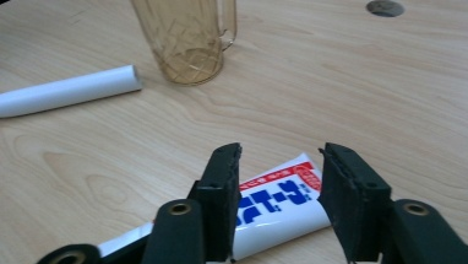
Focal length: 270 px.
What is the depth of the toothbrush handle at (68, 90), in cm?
26.0
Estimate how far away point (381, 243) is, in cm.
7.3
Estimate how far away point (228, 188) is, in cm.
7.6
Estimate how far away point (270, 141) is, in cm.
23.1
